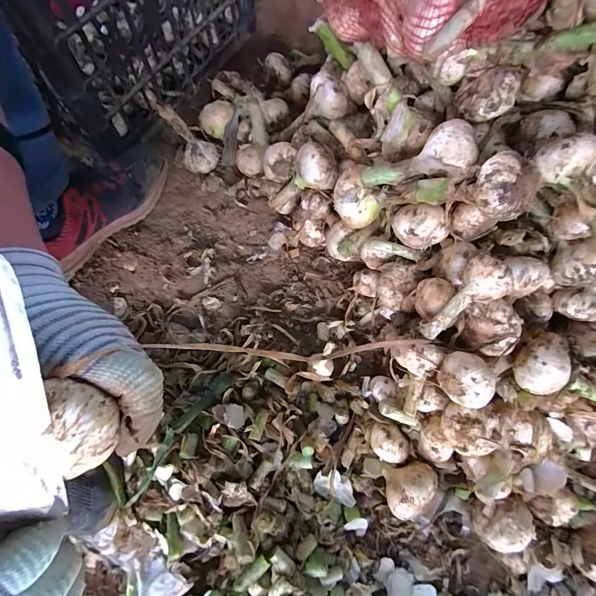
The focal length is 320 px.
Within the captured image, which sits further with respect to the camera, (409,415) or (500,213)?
(409,415)

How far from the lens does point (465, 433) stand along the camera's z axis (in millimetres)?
320

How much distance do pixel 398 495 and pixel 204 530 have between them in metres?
0.204

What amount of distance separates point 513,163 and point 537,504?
35.4 cm

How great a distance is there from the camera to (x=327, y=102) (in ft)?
1.375

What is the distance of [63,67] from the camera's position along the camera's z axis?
403 mm

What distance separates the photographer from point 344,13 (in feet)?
1.049

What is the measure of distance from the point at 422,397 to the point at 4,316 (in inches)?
14.23

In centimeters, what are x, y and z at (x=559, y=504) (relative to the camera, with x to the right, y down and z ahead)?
(27.2, 21.5, 33.7)

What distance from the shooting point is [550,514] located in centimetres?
34.4

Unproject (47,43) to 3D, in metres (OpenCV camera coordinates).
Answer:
(-0.293, -0.298, 0.378)

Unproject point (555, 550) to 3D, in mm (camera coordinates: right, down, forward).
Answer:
(271, 266, 341)

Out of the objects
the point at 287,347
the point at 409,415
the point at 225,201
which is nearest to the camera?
the point at 409,415

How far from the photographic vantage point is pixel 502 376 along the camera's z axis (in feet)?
1.140

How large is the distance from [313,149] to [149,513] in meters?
0.452

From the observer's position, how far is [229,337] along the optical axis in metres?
0.448

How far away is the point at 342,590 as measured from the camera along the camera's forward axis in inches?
13.63

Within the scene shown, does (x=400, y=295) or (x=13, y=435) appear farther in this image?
(x=400, y=295)

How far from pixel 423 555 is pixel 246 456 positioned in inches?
9.04

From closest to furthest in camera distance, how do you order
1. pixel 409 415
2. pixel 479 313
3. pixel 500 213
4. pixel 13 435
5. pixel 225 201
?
pixel 13 435, pixel 500 213, pixel 479 313, pixel 409 415, pixel 225 201

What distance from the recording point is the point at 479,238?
35.0 cm

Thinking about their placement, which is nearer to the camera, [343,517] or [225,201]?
[343,517]

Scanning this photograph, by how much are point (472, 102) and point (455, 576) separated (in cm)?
50.6
